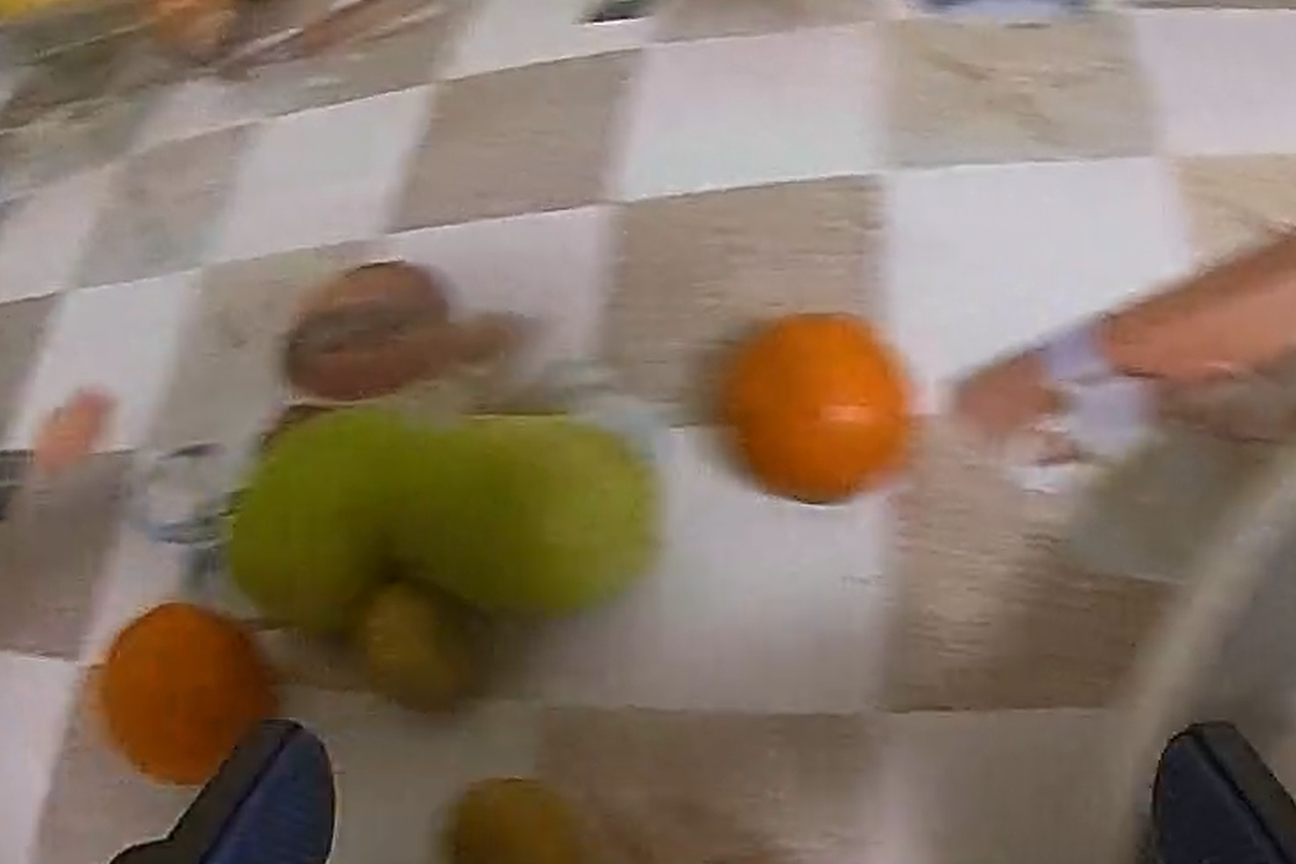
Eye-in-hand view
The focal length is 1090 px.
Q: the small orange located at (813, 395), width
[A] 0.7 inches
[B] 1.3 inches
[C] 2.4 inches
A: B
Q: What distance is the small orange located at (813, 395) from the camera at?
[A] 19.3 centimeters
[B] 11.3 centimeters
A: A
